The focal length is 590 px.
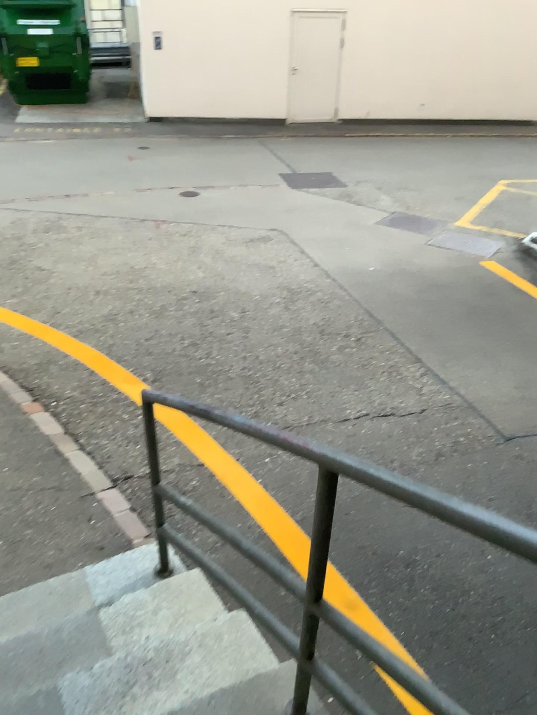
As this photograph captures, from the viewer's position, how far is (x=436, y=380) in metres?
4.11

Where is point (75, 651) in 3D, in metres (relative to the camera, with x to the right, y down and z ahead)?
(-0.68, 1.07, 2.11)

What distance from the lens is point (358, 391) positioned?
3.98 m

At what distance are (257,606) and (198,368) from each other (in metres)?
2.57

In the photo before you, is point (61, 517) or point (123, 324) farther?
point (123, 324)

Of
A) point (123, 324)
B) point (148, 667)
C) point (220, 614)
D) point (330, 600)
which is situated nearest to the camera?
point (148, 667)

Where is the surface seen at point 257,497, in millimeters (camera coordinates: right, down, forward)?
(-33, 490, 1972)

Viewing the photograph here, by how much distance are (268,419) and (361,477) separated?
8.85 feet

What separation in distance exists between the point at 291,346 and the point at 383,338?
74 cm

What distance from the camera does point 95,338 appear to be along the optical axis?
4.55 m

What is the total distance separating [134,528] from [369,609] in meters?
1.15

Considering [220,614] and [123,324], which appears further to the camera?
[123,324]

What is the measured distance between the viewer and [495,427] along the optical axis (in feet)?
11.9

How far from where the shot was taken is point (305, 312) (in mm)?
4930

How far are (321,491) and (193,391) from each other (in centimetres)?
283

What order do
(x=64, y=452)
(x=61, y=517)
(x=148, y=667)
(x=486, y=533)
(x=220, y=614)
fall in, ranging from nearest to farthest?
(x=486, y=533)
(x=148, y=667)
(x=220, y=614)
(x=61, y=517)
(x=64, y=452)

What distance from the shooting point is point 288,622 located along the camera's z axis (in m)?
2.37

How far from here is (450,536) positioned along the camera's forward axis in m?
2.88

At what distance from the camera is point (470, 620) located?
251 cm

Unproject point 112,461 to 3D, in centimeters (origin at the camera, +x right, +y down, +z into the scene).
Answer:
(-88, 63, 337)

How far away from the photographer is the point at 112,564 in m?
2.61

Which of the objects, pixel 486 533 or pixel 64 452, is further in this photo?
pixel 64 452

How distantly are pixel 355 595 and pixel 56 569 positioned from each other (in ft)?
4.34
